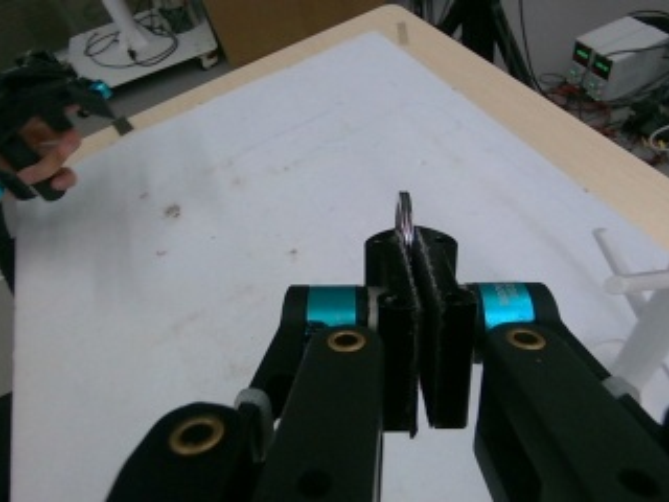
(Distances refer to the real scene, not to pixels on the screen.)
The point at (410,132) lies at a distance from the point at (653,122) of about 122.7 cm.
Of the point at (534,24) and the point at (410,132), the one with the larger depth is the point at (534,24).
Between the point at (525,321) and the point at (653,122), the one more in the foreground is the point at (525,321).
